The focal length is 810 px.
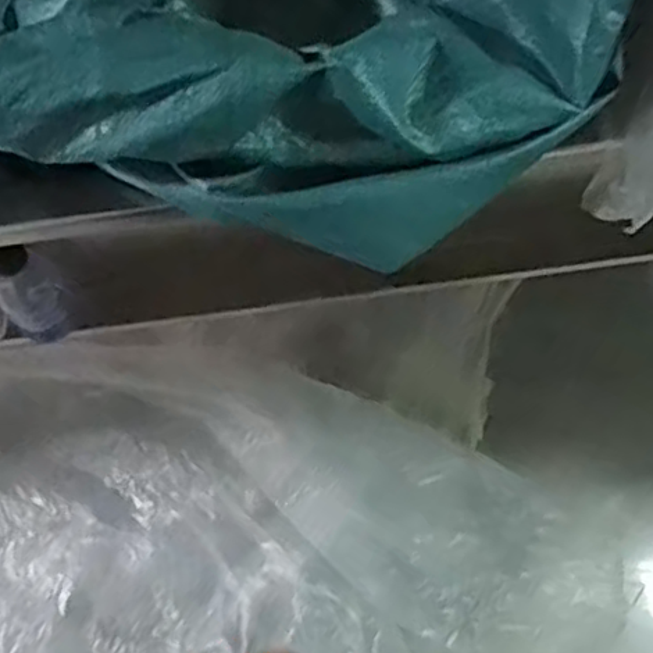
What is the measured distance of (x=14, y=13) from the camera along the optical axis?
58.3cm

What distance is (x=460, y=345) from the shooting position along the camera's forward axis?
3.500 ft

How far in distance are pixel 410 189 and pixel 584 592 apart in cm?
63.1

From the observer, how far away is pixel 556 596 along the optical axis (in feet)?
3.139

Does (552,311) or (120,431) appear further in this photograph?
(552,311)

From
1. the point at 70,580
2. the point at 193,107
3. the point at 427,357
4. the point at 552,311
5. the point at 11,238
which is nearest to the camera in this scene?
the point at 193,107

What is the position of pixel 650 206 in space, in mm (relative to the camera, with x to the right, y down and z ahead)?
(218, -81, 549)

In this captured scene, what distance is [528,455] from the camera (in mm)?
1703

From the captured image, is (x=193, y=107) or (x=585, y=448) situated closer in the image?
(x=193, y=107)

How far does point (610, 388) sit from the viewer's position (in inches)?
65.26

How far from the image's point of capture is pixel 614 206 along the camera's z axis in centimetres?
57.5

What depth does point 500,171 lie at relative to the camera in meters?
0.549

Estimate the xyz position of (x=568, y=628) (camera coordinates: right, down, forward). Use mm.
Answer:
(290, 362, 976)

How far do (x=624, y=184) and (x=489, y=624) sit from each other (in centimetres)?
57.6

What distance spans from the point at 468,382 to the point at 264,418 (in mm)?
315

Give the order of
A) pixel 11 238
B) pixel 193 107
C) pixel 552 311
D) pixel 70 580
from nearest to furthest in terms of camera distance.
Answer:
pixel 193 107 → pixel 11 238 → pixel 70 580 → pixel 552 311

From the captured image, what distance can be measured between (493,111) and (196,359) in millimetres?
526

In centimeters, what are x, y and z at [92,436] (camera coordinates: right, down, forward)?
(-27.6, 13.1, 95.4)

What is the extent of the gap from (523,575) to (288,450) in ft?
1.028

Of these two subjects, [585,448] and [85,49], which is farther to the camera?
[585,448]

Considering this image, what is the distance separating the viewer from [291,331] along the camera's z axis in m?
0.988

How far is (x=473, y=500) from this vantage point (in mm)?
938

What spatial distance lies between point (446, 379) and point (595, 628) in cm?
35.1
